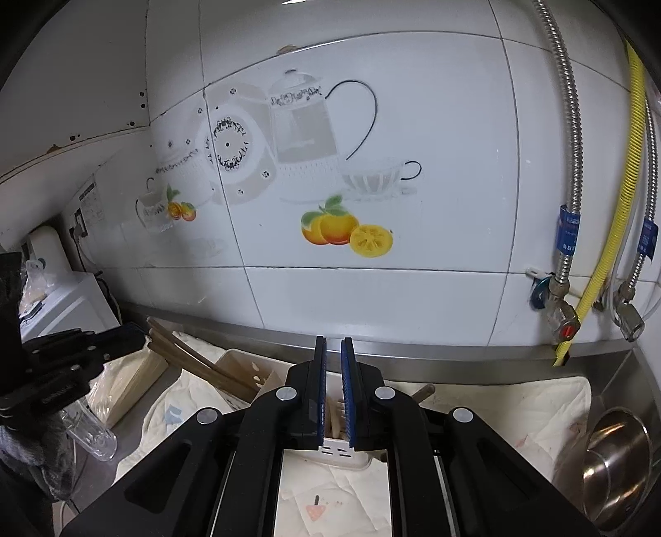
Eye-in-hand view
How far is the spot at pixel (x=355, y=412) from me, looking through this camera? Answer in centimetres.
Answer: About 7.2 centimetres.
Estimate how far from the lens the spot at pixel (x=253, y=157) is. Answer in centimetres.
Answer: About 24.9 centimetres.
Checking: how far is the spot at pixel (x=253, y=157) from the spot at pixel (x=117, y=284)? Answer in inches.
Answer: About 23.4 inches.
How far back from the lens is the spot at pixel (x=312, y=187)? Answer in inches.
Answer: About 9.9 inches.
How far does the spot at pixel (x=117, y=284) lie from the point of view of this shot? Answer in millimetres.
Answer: About 525 millimetres.
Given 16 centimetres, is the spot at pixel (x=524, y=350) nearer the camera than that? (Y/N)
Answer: N.
